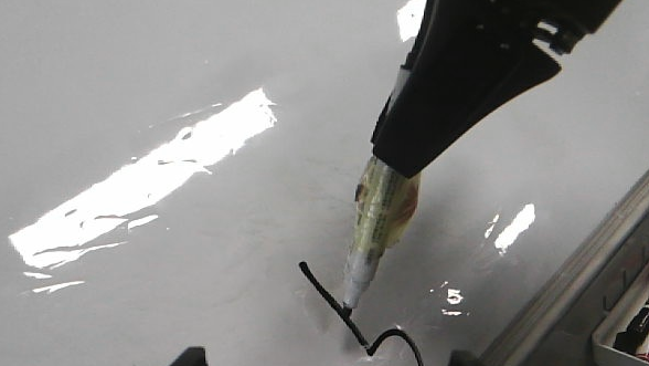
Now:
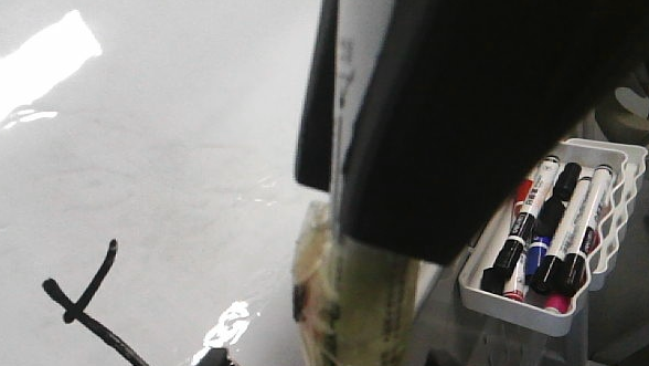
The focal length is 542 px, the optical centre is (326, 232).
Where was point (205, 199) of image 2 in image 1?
hidden
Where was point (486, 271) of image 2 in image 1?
[619, 334]
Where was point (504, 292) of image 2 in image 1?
[636, 354]
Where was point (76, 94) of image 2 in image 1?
[326, 152]
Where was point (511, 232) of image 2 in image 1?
[647, 302]
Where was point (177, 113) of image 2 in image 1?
hidden
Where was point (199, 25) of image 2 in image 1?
hidden
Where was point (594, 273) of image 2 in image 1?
out of view
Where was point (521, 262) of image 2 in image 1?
out of view
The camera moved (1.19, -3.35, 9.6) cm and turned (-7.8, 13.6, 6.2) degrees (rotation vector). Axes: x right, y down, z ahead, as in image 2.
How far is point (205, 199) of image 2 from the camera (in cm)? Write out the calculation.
Match in image 1: hidden, so can't triangulate
Depth by eye: about 21.4 cm
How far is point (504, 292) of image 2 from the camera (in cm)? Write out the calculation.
Match in image 1: (636, 354)
Lens distortion: small
Corrected for the turn = (636, 354) rotated by (7.8, -13.6, -6.2) degrees = (486, 246)
Disparity in y = 246 - 292 = -46 px
Pixels from centre = 246 - 232 = 14 px
Depth = (focal length * move down - pixels from centre * move ahead) / disparity = (542 * (-3.35) - 14 * 9.6) / (-46) = (-1815.7 - 134.4) / (-46) = -1950.1 / (-46) = 42.4 cm
